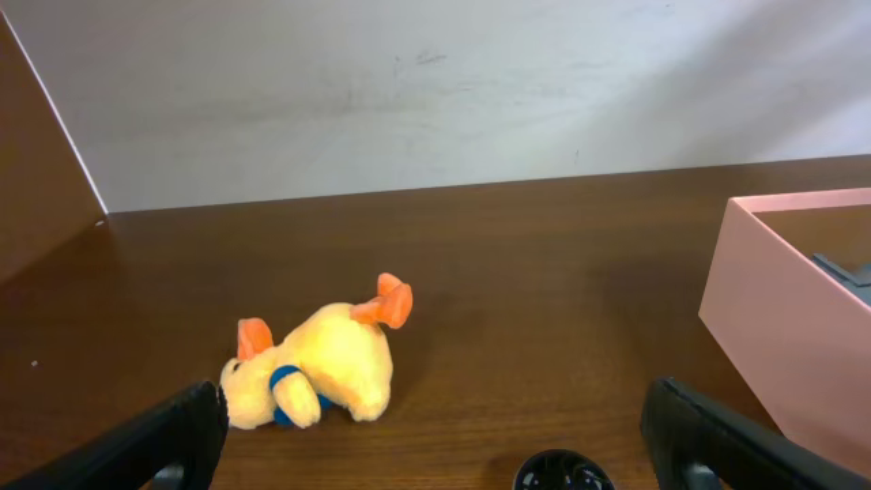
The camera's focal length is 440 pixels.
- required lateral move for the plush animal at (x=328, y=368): left
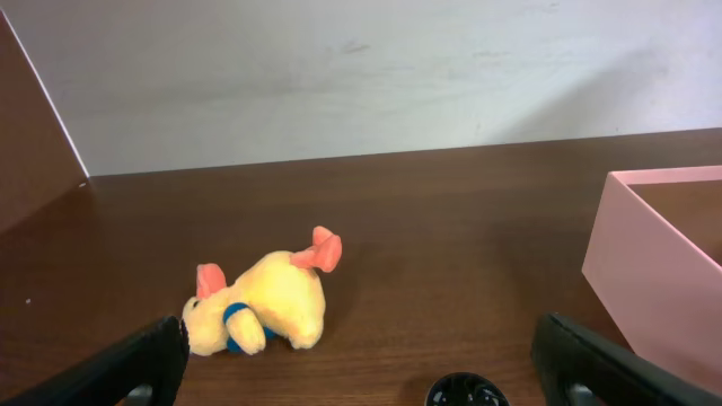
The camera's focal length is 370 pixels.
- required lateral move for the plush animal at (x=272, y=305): left
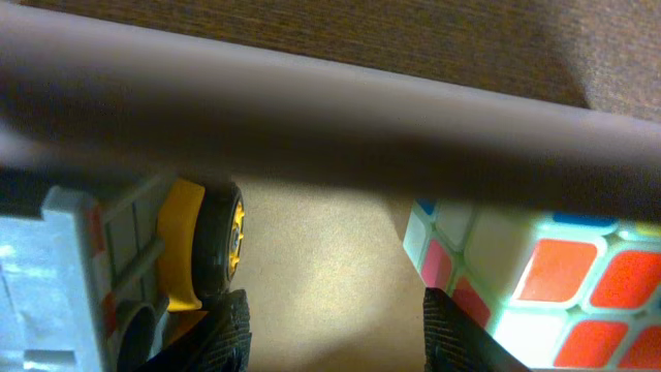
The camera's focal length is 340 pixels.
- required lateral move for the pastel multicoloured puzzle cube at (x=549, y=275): right
